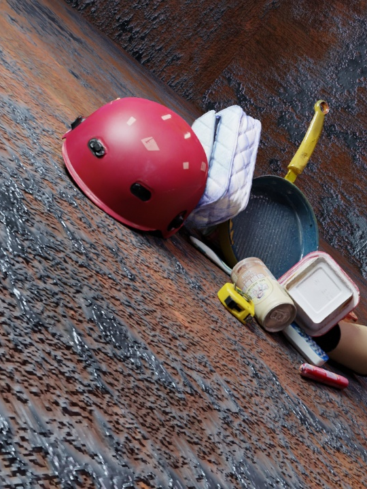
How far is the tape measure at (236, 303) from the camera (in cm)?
86.2
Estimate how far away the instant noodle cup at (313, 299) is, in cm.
97.7
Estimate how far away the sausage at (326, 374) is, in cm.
90.2
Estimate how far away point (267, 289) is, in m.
0.904
